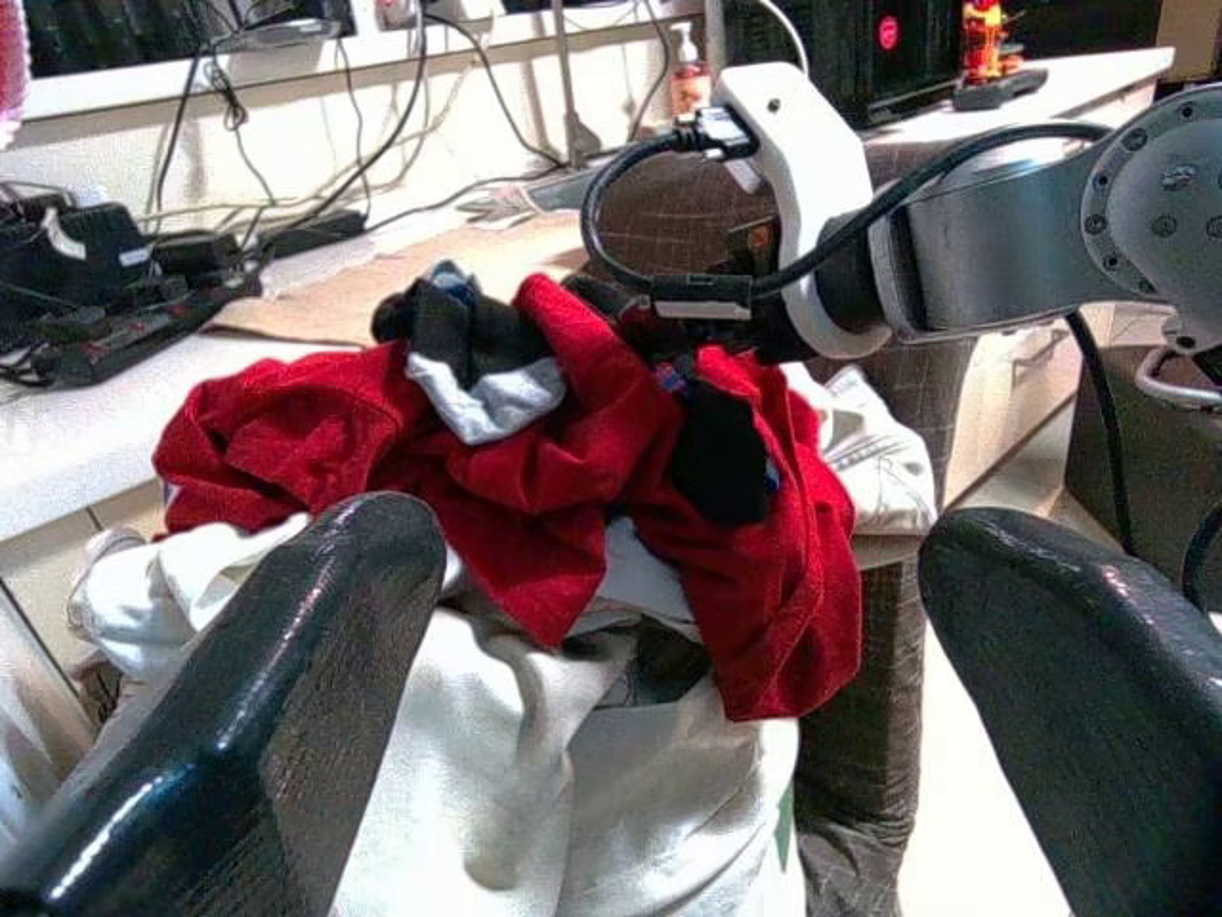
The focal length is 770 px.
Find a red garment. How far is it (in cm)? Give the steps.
Pixel: (273, 440)
Edges: (250, 367), (857, 572)
Size in pixels = √((857 − 250)² + (572 − 367)²) = 641 px
Actual size ≈ 29.3 cm
Depth = focal length × actual size / size in pixels = 770 × 29.3 / 641 = 35.2 cm
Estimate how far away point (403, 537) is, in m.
0.09
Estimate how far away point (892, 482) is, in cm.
43.3
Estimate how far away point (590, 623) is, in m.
0.32
